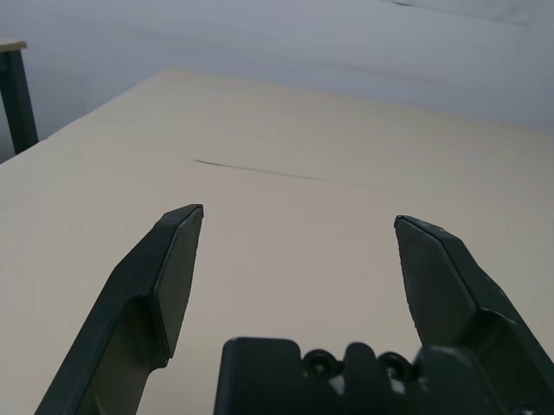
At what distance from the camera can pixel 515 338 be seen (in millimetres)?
69

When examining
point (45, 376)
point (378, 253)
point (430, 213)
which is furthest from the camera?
point (430, 213)

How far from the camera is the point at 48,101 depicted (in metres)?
1.161

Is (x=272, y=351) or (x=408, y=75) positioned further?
(x=408, y=75)

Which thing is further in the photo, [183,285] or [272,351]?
[183,285]

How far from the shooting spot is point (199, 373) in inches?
7.32

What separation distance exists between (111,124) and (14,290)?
35.0 cm

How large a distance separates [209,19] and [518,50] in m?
0.781

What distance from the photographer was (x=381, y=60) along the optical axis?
2.887ft

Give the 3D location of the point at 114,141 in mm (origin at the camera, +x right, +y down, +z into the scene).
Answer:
(-216, -91, 456)

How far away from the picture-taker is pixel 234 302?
0.234m

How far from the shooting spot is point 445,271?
0.289 ft

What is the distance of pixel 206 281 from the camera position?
0.248 metres

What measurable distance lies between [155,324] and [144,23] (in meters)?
1.072

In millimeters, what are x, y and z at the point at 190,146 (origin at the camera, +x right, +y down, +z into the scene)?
(-118, -86, 468)

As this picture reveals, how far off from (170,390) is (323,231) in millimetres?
195

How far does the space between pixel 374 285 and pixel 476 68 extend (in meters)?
0.840

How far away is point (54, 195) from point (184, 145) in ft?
0.603

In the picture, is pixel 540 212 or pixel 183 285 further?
pixel 540 212

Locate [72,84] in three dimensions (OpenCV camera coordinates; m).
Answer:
(-0.664, -0.407, 1.106)

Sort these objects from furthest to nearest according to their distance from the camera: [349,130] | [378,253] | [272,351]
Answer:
[349,130] → [378,253] → [272,351]

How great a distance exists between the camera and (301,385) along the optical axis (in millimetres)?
57

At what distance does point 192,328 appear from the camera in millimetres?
211
